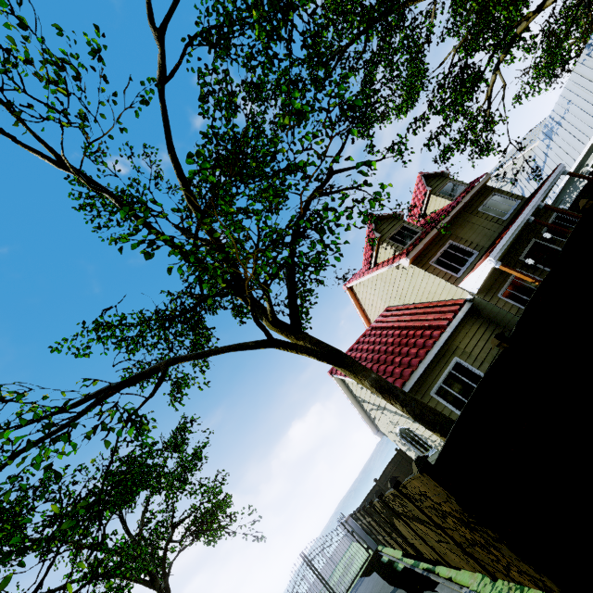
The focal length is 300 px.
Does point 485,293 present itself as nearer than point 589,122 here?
Yes

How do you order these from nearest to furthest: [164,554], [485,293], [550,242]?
[485,293] < [550,242] < [164,554]

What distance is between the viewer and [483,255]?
42.6 feet

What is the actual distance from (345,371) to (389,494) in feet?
10.9

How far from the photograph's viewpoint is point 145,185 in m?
12.3

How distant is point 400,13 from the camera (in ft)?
36.1

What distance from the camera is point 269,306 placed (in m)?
9.60

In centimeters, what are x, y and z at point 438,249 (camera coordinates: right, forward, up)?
(676, 1409, 222)

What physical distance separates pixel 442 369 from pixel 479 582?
20.9 feet

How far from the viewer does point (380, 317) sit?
16.4 metres

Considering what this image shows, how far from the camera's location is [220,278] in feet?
21.4

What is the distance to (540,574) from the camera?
375 cm

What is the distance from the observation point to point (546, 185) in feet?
43.0

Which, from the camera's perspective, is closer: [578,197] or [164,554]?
[164,554]

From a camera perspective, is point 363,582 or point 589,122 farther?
point 589,122

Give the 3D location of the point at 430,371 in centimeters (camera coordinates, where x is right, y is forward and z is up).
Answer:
(515, 1140, -287)

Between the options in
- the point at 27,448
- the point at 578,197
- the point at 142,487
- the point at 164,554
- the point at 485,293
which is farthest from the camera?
the point at 578,197

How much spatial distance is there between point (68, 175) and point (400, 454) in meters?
26.3

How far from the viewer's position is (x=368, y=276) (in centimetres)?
1605

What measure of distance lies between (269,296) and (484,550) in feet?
24.5

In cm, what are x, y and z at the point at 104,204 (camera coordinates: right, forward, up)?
(-738, 1138, 354)

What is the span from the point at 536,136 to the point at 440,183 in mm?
17766

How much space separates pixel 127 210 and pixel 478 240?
15049mm
